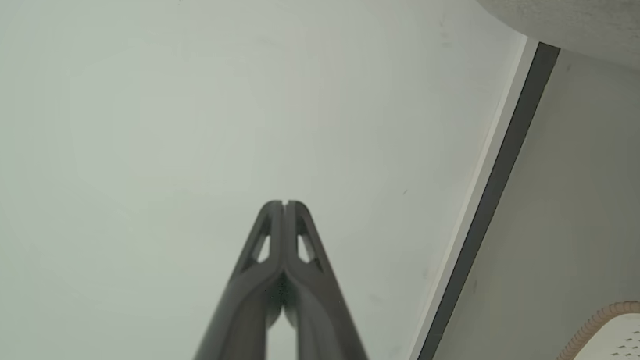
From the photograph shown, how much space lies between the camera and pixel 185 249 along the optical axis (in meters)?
0.728

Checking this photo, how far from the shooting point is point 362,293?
32.66 inches

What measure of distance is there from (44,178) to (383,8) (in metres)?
0.636

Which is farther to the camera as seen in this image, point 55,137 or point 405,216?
point 405,216

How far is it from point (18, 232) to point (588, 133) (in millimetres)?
999

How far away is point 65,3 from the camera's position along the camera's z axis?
516 mm

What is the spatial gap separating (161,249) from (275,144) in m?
0.316

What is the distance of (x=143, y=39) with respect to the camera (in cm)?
55.3

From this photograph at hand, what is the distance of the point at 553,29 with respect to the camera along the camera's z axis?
0.283 meters

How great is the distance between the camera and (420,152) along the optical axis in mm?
699

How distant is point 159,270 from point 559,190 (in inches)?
29.44

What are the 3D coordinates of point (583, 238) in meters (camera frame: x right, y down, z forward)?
(0.400, 0.090, 0.597)

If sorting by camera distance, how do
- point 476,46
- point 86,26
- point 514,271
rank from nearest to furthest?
point 86,26, point 476,46, point 514,271

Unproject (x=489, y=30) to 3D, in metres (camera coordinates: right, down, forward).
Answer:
(0.266, -0.236, 0.621)

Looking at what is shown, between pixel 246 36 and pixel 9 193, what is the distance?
51.0cm

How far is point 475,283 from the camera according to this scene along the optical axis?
0.840 m

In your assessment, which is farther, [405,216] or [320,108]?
[405,216]

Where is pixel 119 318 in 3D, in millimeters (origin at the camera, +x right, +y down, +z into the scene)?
(-441, 304, 784)

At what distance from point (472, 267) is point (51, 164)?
33.86 inches

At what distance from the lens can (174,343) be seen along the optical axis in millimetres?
836

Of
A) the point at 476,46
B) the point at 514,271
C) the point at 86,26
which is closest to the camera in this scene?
the point at 86,26

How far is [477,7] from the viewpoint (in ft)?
1.978

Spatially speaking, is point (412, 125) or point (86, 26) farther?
point (412, 125)
